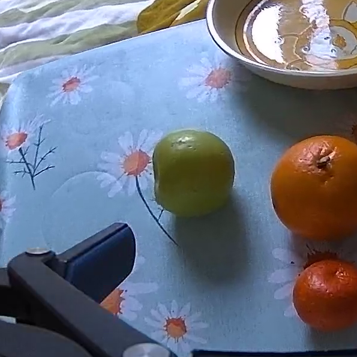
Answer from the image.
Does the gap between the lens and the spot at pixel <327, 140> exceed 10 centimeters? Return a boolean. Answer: true
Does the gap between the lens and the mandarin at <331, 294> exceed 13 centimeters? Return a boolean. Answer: true
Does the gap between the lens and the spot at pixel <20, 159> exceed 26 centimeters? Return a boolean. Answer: true
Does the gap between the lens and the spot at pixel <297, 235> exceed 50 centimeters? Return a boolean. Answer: false
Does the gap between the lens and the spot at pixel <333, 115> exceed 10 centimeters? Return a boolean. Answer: true
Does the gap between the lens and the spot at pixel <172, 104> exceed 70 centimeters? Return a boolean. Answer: false
